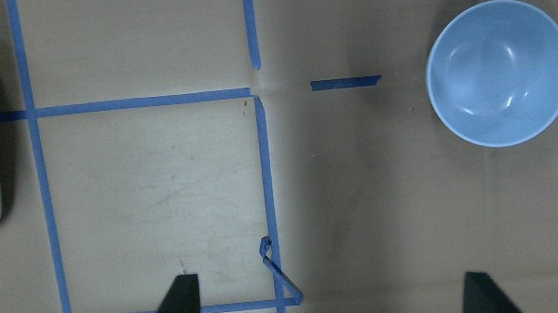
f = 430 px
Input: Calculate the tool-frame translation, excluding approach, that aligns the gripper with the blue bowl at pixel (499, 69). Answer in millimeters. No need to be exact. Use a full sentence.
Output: In the gripper's own frame, pointing the fingers straight at the blue bowl at pixel (499, 69) calls for a shift of 192 millimeters to the right and 82 millimeters up.
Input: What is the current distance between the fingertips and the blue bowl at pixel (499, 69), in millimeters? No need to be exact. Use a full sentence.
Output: From the fingertips, the distance to the blue bowl comes to 359 millimeters.
